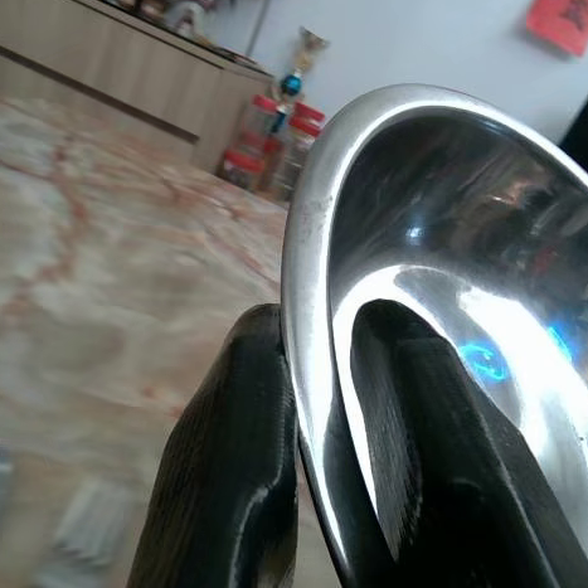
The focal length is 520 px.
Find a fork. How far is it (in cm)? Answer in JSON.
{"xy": [87, 540], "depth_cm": 20.5}
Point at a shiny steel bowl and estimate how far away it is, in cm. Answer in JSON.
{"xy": [437, 207], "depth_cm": 15.4}
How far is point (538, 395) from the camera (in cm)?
17.2
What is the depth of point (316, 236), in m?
0.086
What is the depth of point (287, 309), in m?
0.078
